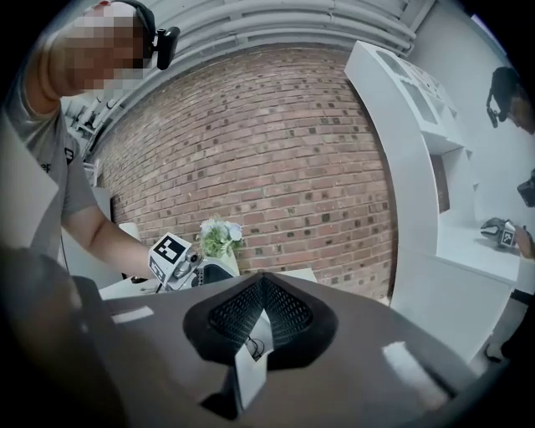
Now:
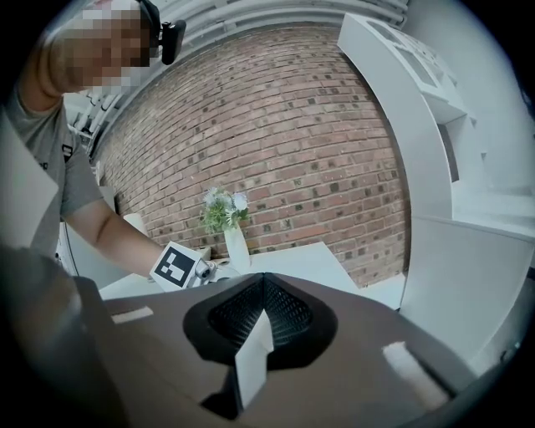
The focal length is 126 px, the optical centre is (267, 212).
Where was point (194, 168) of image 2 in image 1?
[192, 185]
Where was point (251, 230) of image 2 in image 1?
[243, 252]
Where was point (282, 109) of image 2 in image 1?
[283, 137]
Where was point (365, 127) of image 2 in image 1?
[362, 159]
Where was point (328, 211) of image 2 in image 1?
[318, 239]
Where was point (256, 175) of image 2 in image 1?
[252, 200]
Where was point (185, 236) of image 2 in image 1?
hidden
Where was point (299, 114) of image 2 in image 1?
[299, 143]
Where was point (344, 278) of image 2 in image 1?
hidden
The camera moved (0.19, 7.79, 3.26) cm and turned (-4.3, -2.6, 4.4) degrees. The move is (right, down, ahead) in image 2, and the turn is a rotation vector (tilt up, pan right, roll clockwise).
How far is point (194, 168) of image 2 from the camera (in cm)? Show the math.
In image 1: (192, 185)
Lens distortion: too large to triangulate
Estimated depth ≈ 64.1 cm
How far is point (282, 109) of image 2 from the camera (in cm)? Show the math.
In image 1: (283, 137)
Lens distortion: too large to triangulate
Estimated depth ≈ 54.4 cm
